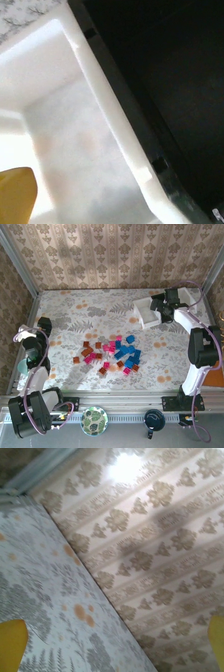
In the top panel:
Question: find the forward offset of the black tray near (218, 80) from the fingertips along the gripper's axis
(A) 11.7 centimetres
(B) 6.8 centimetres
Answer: (A) 11.7 centimetres

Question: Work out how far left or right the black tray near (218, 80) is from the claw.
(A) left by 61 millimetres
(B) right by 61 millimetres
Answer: (B) right by 61 millimetres

